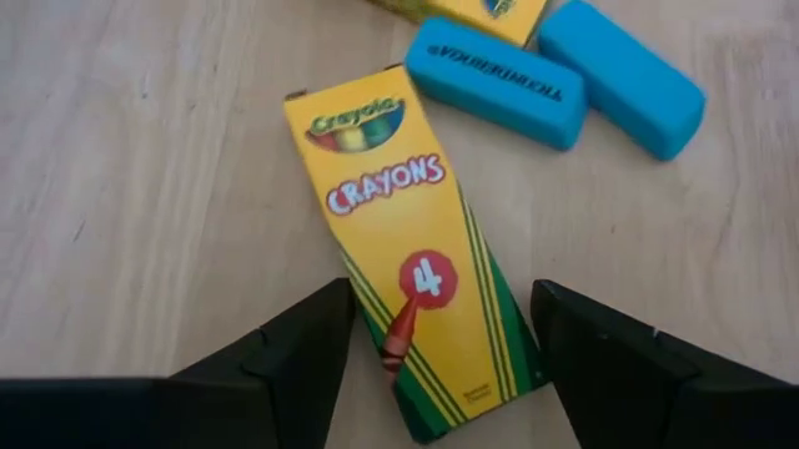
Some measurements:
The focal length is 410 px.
The blue eraser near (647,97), as compared with the yellow crayon box near (447,328), is found further to the right in the image.
The yellow crayon box near (447,328) is the target; the vertical direction the blue eraser needs to travel in the image is down.
